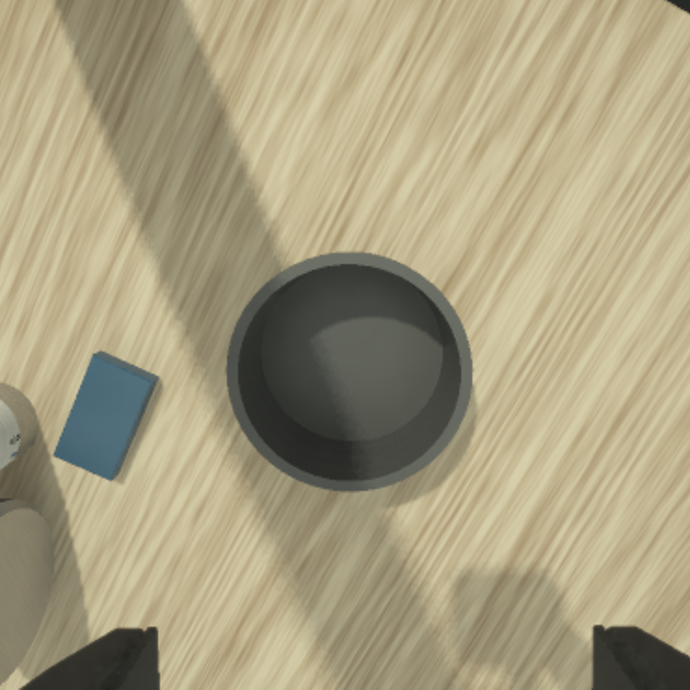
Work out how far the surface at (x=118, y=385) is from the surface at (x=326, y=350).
102 mm
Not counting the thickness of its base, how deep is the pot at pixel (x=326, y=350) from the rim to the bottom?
42 mm
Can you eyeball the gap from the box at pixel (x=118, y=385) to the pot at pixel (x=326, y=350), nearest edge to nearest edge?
47 mm
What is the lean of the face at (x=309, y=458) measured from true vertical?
1°
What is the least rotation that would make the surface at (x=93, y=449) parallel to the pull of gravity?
90°
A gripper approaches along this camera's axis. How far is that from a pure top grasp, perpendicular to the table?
11°
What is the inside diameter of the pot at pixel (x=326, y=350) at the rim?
92 mm
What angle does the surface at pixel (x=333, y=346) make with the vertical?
90°
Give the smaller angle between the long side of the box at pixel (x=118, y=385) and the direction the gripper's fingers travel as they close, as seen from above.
64°
